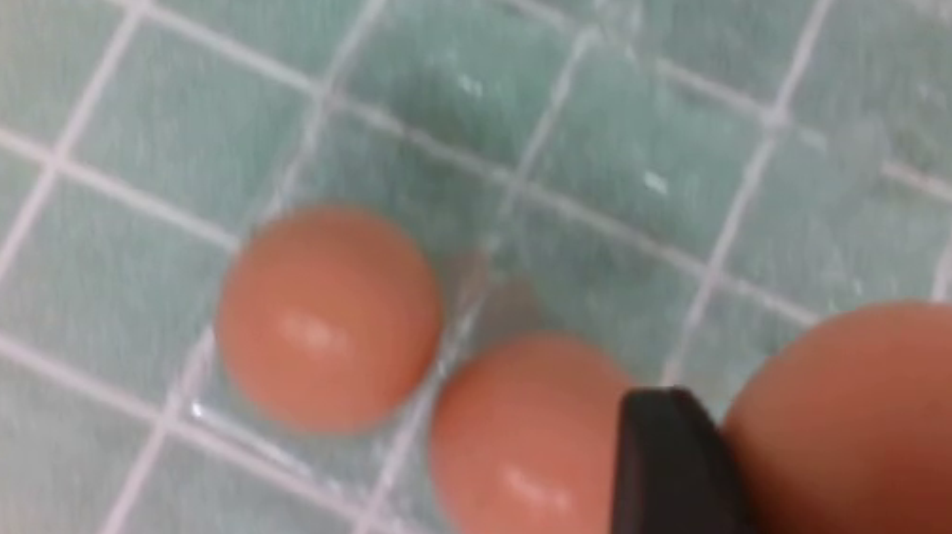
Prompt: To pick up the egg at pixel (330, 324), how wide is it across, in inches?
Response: 1.7

